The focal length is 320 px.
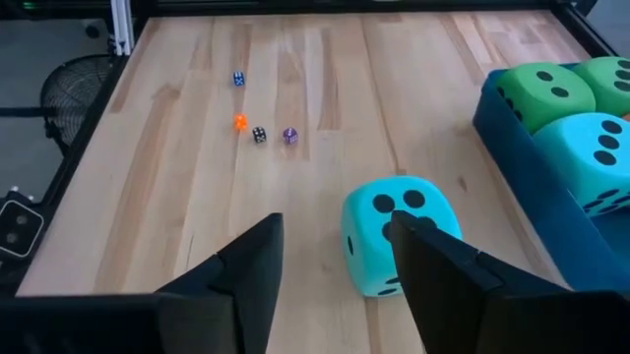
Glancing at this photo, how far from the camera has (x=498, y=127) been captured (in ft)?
1.191

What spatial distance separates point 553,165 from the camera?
0.301 m

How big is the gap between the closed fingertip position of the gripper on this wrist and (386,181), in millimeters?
167

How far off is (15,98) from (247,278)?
2.279 metres

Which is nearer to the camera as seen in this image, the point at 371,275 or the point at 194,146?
the point at 371,275

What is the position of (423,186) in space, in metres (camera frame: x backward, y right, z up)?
(-0.266, 0.091, -0.009)

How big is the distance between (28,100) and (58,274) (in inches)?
75.37

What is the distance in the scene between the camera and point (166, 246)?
0.318 m

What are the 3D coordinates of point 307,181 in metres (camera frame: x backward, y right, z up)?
(-0.363, -0.007, -0.007)

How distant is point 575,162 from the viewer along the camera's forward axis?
28.4 cm

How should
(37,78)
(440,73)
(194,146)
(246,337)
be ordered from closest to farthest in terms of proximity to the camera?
(246,337) < (194,146) < (440,73) < (37,78)

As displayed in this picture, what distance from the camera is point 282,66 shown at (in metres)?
0.483

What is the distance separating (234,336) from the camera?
2.37 inches

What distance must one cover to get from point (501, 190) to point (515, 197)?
15mm

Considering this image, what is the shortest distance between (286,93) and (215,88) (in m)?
0.103

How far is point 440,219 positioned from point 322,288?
0.124m

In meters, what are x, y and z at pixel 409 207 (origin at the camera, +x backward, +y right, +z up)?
(-0.253, 0.076, -0.026)

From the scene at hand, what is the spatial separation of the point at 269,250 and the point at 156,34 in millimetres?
576

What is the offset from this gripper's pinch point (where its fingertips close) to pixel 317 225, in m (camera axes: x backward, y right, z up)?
(-0.222, -0.007, -0.034)

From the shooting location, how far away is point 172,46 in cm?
51.2

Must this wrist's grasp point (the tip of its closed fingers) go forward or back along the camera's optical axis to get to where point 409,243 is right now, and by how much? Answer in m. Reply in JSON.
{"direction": "back", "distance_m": 0.020}

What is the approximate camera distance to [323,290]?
0.294m

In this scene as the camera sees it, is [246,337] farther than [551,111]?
No

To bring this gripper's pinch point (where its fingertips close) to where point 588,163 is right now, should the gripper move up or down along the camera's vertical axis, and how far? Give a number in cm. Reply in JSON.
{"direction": "up", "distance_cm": 2.8}

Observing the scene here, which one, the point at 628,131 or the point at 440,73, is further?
the point at 440,73

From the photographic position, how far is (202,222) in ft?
1.092

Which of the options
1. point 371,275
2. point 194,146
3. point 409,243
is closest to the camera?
point 409,243
